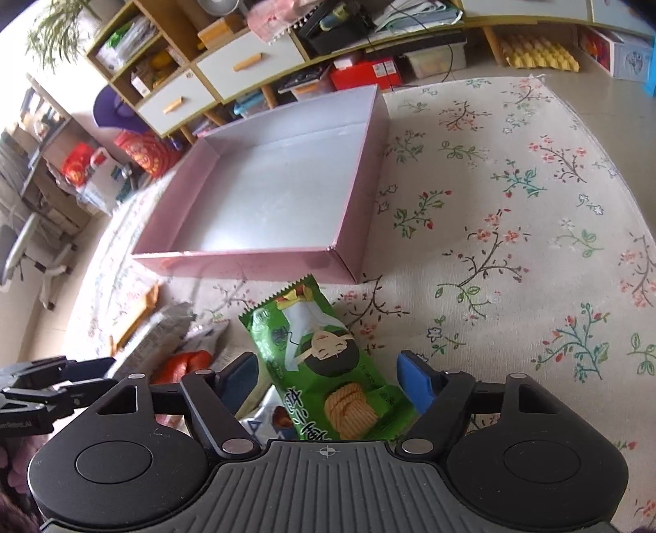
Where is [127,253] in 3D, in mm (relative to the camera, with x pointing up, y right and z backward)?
(46, -309, -396)

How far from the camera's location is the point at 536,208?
174 millimetres

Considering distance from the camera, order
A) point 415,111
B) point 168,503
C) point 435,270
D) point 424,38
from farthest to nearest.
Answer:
1. point 424,38
2. point 415,111
3. point 435,270
4. point 168,503

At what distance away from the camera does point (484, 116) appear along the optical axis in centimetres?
23.3

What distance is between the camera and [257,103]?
103.1 cm

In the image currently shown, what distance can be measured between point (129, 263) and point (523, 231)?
46.4 centimetres

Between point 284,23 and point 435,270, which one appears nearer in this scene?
point 435,270

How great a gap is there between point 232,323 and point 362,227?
0.13 m

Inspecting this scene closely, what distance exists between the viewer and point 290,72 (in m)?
0.87

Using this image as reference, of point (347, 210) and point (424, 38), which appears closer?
point (347, 210)

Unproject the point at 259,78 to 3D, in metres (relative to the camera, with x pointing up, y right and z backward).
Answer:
(0.726, -0.247, -0.894)

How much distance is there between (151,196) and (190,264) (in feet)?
0.99

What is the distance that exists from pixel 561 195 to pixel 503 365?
13.3 centimetres

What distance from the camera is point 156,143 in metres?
1.24

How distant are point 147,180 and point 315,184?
63.23 inches

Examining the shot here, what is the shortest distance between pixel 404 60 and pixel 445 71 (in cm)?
14.8

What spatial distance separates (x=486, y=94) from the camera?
0.25 meters

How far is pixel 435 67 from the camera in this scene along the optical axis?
79.0cm

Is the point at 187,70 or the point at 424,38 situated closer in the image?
the point at 424,38

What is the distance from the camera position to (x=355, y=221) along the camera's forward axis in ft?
0.65

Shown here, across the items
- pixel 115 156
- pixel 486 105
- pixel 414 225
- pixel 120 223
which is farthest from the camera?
pixel 115 156

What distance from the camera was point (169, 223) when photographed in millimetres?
327

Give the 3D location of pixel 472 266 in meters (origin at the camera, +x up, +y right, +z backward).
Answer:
(0.011, 0.091, -0.179)
